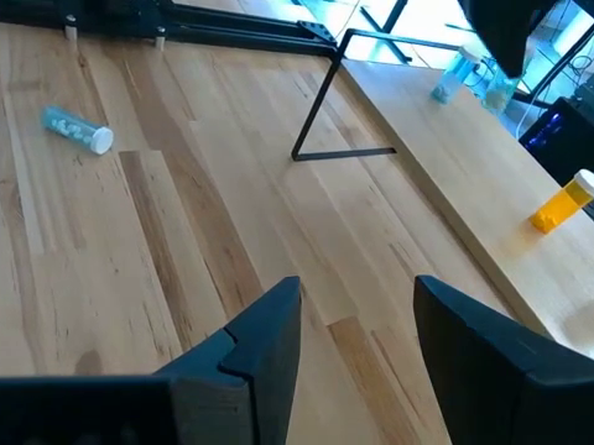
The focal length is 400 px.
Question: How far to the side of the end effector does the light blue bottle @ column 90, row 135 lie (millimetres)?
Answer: left: 245 mm

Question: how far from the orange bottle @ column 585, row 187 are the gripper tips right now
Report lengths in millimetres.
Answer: around 308 mm

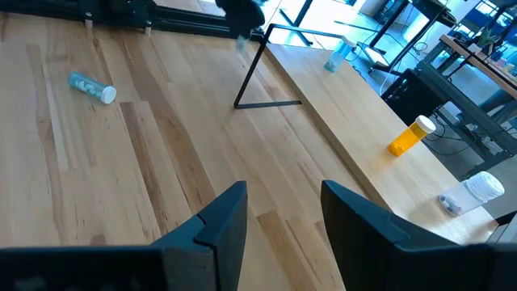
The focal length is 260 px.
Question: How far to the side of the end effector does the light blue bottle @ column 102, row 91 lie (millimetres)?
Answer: left: 253 mm

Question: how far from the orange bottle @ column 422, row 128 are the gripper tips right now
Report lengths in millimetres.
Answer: around 305 mm

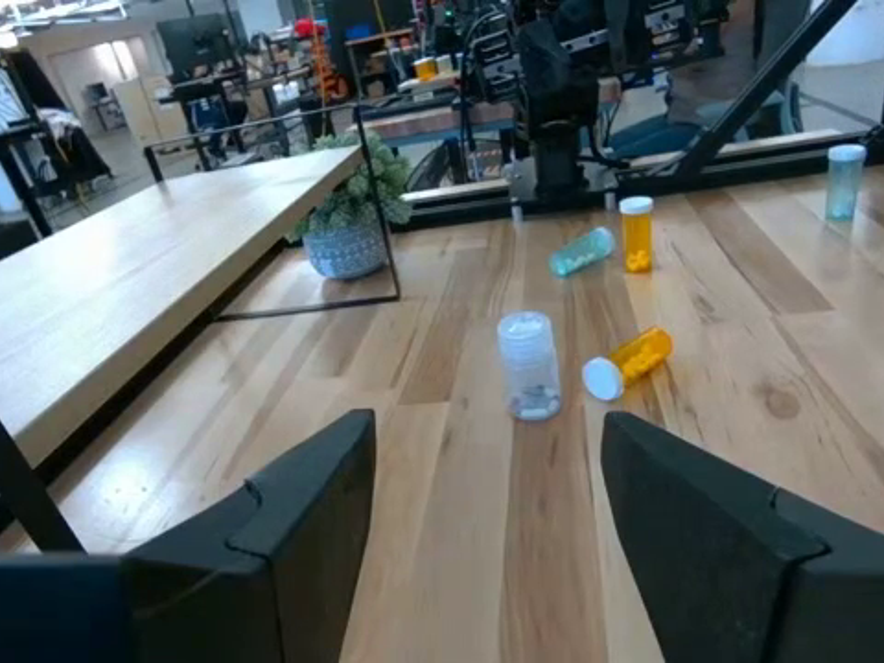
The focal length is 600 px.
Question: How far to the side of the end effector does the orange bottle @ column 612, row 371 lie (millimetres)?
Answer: right: 90 mm

